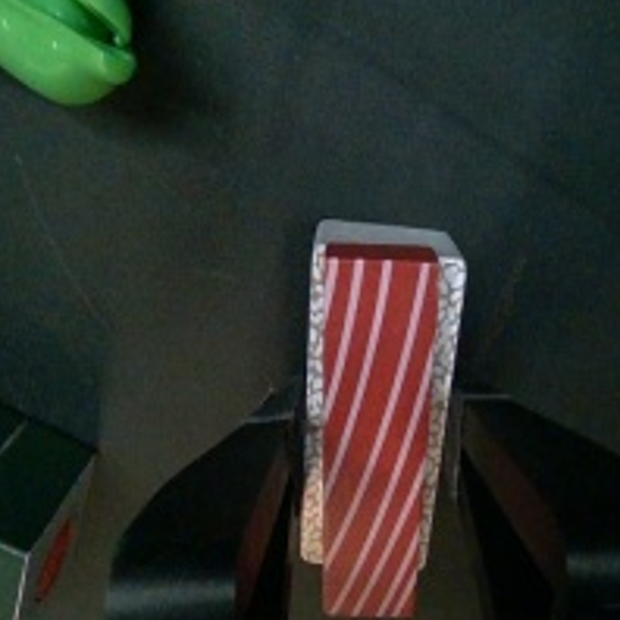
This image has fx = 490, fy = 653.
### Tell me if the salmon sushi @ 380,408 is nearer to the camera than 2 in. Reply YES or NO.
NO.

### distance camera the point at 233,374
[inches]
5.6 in.

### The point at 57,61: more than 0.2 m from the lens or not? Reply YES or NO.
NO.

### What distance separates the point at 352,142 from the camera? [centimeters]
12.3 cm.

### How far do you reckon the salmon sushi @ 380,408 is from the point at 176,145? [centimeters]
7.1 cm.

